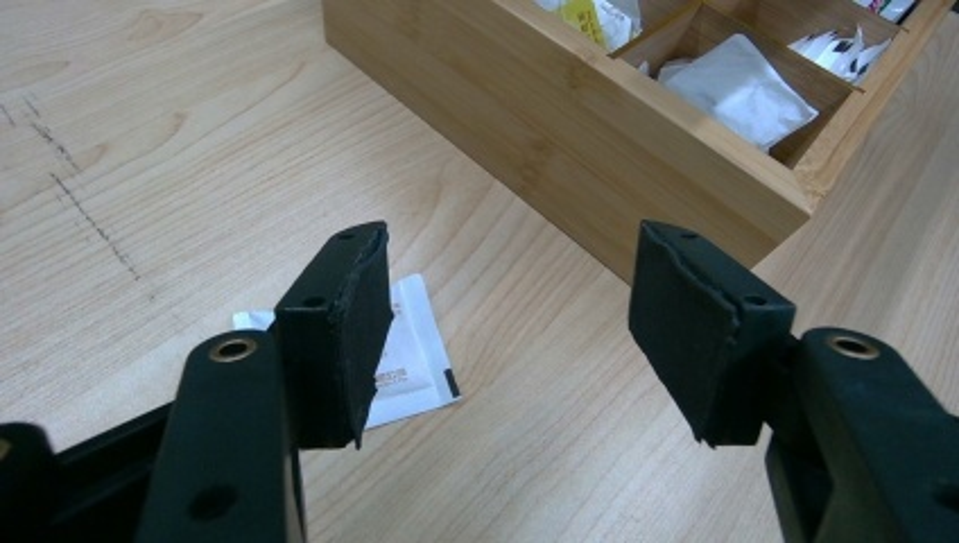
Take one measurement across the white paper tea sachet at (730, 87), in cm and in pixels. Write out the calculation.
Real size ≈ 4.1 cm
Opposite edges: (700, 56), (780, 140)
Size in pixels = √((780 − 700)² + (140 − 56)²) = 116 px
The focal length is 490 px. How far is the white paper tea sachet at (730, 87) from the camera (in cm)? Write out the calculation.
Depth = focal length × real size ÷ size in pixels = 490 × 4.1 ÷ 116 = 17.3 cm
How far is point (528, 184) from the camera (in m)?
0.214
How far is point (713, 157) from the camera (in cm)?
15.0
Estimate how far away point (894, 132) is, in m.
0.308
